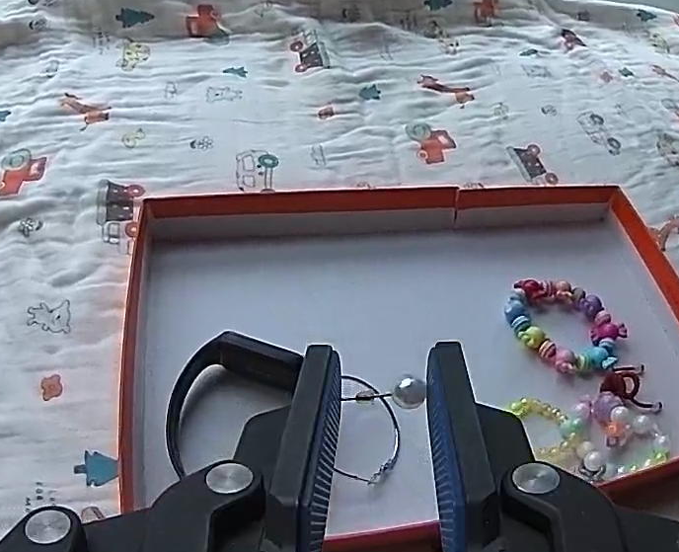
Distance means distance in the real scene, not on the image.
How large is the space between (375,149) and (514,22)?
271 millimetres

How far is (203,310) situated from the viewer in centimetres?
31.2

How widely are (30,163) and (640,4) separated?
2.306ft

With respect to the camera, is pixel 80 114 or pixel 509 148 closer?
pixel 80 114

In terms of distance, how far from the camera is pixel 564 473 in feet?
0.268

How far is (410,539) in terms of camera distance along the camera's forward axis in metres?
0.245

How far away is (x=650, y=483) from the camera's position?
0.268 m

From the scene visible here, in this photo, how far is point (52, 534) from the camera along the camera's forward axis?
72 millimetres

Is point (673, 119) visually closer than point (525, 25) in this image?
Yes

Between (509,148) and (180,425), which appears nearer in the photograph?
(180,425)

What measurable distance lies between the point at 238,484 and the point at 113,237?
0.281 meters

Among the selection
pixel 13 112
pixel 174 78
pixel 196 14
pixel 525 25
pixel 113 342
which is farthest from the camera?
pixel 525 25

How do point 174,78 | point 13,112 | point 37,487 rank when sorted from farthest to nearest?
point 174,78 → point 13,112 → point 37,487

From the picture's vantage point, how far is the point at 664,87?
528 millimetres

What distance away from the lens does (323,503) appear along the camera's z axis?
91mm

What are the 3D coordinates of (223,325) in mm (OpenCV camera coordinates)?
(-59, 26, 307)

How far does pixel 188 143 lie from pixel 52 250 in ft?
0.392

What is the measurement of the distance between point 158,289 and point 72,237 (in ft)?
0.218

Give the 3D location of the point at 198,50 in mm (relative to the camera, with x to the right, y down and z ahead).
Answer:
(-119, -182, 466)

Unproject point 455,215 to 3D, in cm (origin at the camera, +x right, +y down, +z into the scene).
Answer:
(7.0, -3.6, 36.3)

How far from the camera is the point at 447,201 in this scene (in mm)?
358

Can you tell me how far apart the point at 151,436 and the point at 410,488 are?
118 mm

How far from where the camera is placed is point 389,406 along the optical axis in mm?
282
